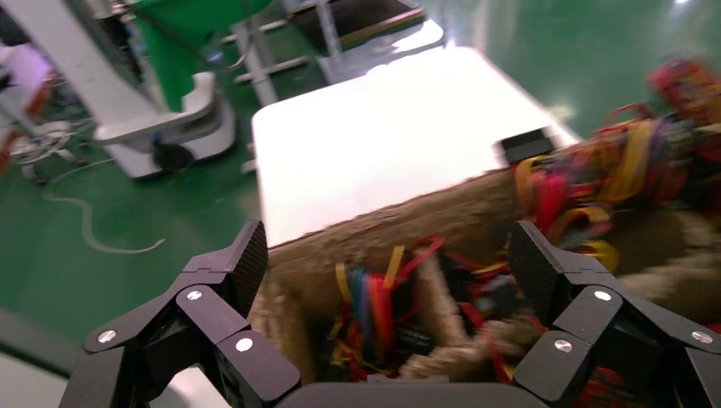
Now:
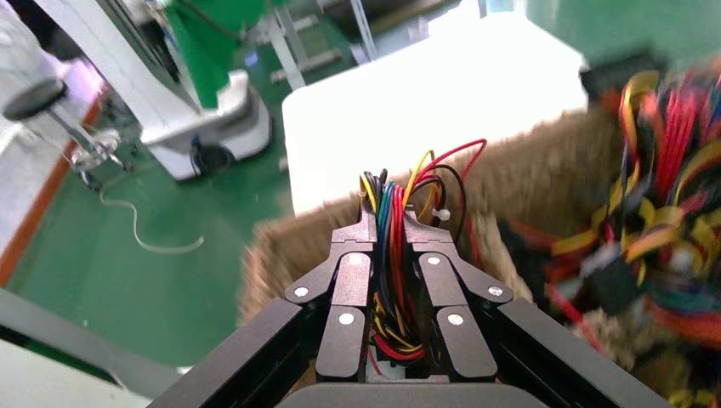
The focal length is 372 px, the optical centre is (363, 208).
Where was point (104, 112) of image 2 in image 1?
[49, 101]
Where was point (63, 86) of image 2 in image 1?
[7, 73]
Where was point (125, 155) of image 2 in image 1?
[75, 150]
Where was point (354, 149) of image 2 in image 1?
[321, 165]
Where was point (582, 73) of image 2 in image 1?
[500, 141]
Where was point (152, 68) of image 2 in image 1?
[113, 65]
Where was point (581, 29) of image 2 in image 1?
[530, 56]
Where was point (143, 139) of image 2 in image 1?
[98, 135]
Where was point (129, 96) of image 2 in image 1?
[86, 91]
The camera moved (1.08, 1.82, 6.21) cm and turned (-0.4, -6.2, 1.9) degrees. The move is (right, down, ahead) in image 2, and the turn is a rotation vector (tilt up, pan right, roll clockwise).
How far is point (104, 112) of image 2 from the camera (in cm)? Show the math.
Same point in image 1: (49, 101)
Lens distortion: small
With the camera's turn undone = (49, 101) rotated by (0.4, 6.2, -1.9) degrees = (109, 116)
Parallax in x = 109 - 104 = 5 px, too small to triangulate
Estimated depth ≈ 317.5 cm
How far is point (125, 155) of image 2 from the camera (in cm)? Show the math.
Same point in image 1: (75, 150)
Lens distortion: small
With the camera's turn undone = (75, 150) rotated by (0.4, 6.2, -1.9) degrees = (133, 160)
Parallax in x = 133 - 125 = 8 px, too small to triangulate
Estimated depth ≈ 253.7 cm
